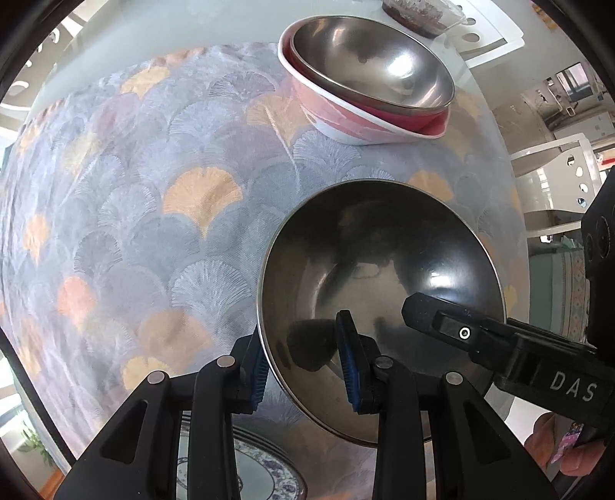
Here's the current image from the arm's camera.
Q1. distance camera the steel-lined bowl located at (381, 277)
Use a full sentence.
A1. The depth of the steel-lined bowl located at (381, 277) is 0.156 m.

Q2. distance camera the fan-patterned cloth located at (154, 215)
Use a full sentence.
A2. The depth of the fan-patterned cloth located at (154, 215) is 0.134 m.

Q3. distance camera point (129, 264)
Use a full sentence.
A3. The depth of point (129, 264) is 0.128 m.

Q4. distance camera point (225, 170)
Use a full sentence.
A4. The depth of point (225, 170) is 0.145 m.

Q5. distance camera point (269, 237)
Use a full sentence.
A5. The depth of point (269, 237) is 0.149 m.

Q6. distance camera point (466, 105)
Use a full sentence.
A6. The depth of point (466, 105) is 0.203 m.

